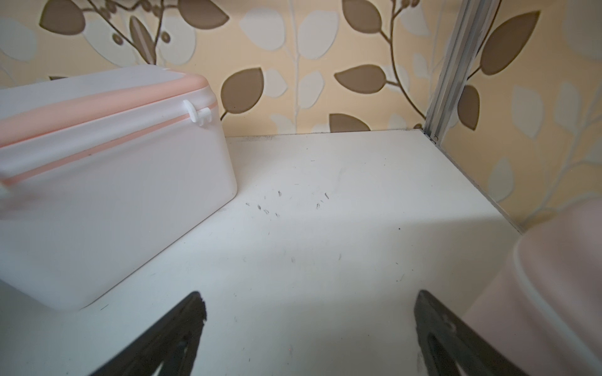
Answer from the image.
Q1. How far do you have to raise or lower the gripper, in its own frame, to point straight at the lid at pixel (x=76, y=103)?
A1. 2.6 inches up.

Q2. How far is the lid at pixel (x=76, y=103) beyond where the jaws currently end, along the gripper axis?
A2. 4.3 inches.

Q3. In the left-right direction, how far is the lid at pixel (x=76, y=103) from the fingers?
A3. 7.1 inches left.

